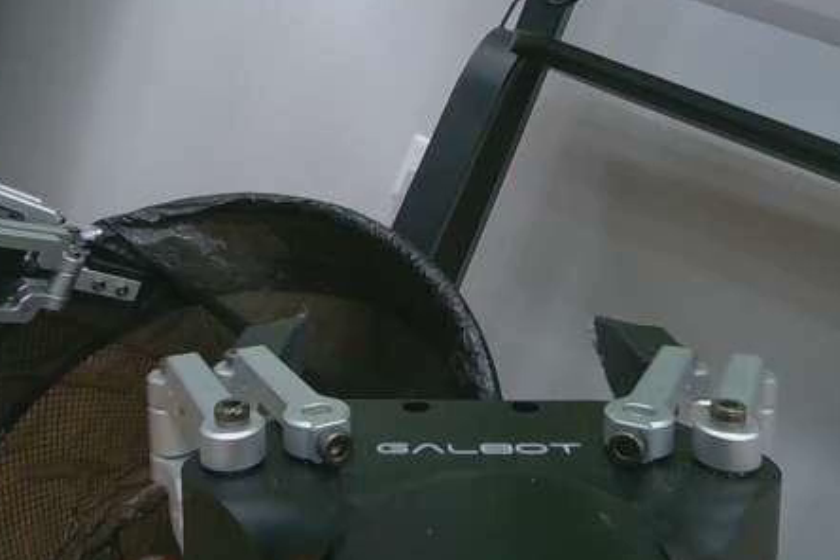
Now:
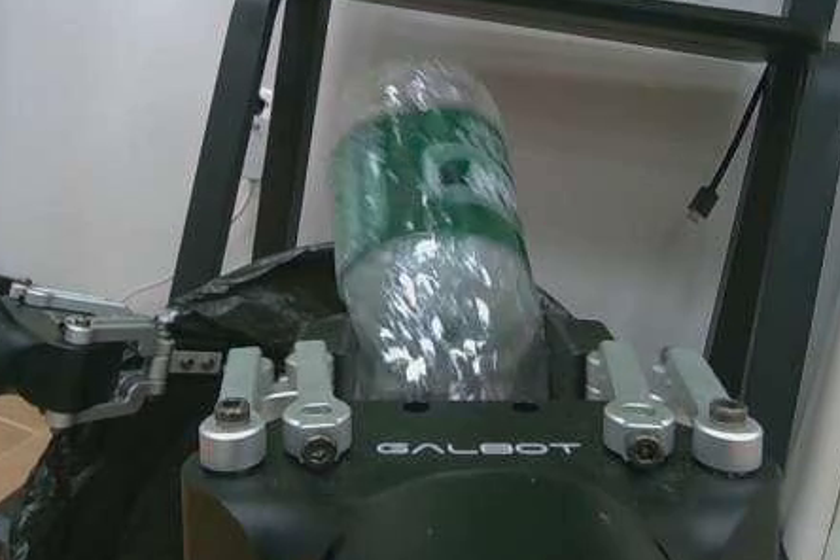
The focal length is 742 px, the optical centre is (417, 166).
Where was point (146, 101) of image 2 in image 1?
[299, 122]
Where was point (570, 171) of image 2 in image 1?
[765, 315]
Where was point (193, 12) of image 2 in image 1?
[372, 41]
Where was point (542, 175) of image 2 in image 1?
[730, 311]
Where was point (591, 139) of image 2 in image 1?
[798, 286]
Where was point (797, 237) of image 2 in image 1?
out of view
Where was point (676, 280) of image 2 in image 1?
out of view
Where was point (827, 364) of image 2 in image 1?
out of view
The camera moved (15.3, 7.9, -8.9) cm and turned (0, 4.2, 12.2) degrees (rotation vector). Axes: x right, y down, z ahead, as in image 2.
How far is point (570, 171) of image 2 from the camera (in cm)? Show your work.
Match in image 1: (765, 315)
Lens distortion: small
With the camera's turn undone = (765, 315) rotated by (0, -4.2, -12.2) degrees = (724, 241)
Disparity in x = 724 - 570 = 154 px
Pixels from centre = 724 - 417 = 307 px
Depth = (focal length · move right - pixels from centre · move ahead) / disparity = (742 · 15.3 - 307 · (-8.9)) / 154 = (11352.6 - (-2732.3)) / 154 = 14084.9 / 154 = 91.5 cm
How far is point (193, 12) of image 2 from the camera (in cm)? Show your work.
Match in image 1: (372, 41)
Lens distortion: small
With the camera's turn undone = (372, 41) rotated by (0, -4.2, -12.2) degrees = (292, 58)
Disparity in x = 292 - 193 = 99 px
Pixels from centre = 292 - 417 = -125 px
Depth = (focal length · move right - pixels from centre · move ahead) / disparity = (742 · 15.3 - (-125) · (-8.9)) / 99 = (11352.6 - 1112.5) / 99 = 10240.1 / 99 = 103.4 cm
